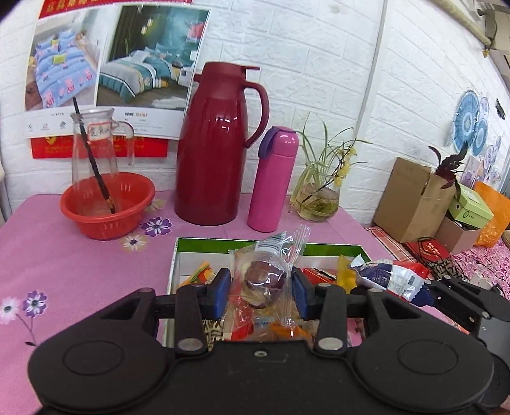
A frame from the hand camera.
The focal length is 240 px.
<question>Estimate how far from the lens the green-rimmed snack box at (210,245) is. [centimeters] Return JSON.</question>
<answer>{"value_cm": 30.0}</answer>
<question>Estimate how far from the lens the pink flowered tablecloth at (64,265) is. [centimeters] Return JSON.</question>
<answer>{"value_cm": 26.8}</answer>
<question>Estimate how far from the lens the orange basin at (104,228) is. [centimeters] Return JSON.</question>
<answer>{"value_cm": 31.7}</answer>
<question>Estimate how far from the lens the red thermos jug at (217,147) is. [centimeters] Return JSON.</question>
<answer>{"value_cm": 39.0}</answer>
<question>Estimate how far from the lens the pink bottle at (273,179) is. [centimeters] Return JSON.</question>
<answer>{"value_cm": 40.8}</answer>
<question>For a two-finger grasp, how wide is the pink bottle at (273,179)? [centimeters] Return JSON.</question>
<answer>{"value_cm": 6.1}</answer>
